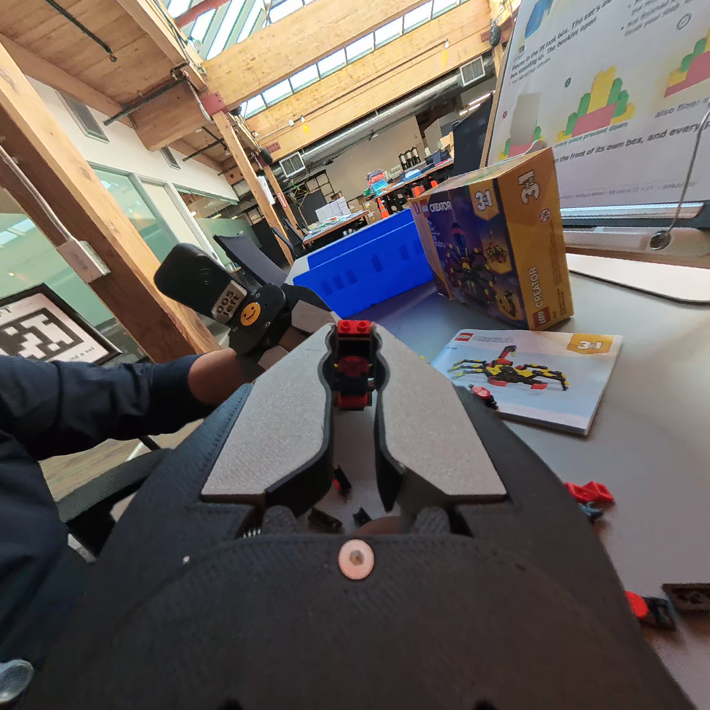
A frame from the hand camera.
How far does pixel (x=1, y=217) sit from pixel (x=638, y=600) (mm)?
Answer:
It's about 3773 mm.
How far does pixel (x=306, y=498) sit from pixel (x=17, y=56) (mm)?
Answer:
It's about 5078 mm.
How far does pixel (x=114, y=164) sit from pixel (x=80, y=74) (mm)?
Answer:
It's about 1036 mm.
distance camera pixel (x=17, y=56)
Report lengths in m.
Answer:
Somewhere near 2.815 m.
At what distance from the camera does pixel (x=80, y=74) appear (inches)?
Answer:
It's 139.2 in away.
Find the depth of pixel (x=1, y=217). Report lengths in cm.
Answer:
Estimated at 230.6 cm.
